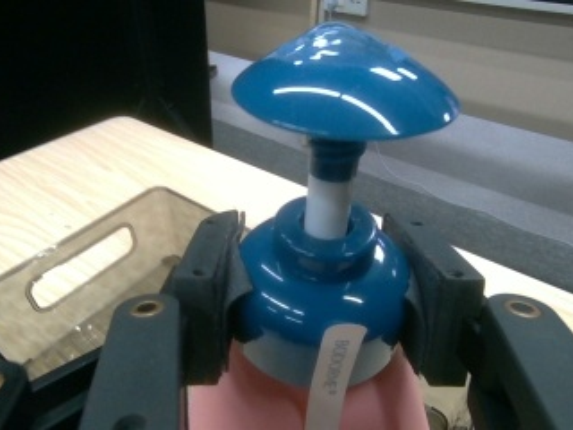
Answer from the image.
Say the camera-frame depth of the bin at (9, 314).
The camera is 24.1 centimeters from the bin at (9, 314).

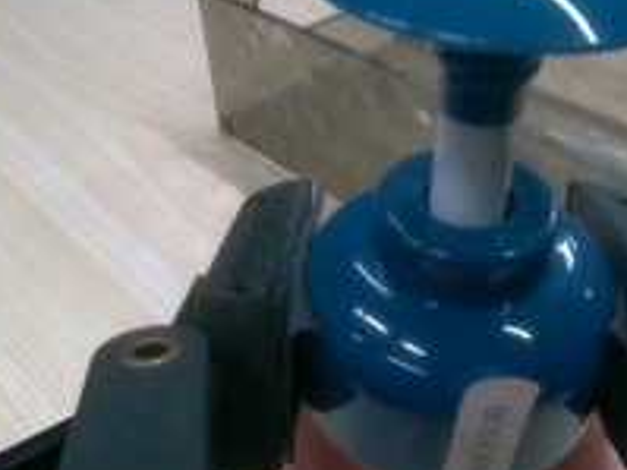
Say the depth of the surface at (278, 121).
The camera is 29.9 centimeters from the surface at (278, 121).

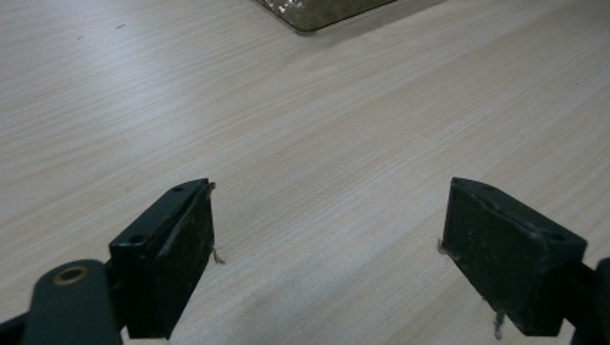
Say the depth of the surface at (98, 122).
The camera is 19.4 centimeters from the surface at (98, 122).

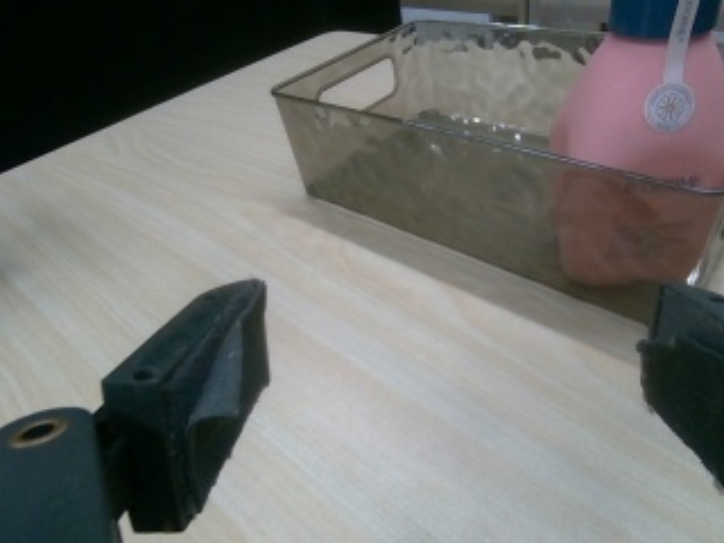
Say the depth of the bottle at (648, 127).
The camera is 17.5 centimeters from the bottle at (648, 127).

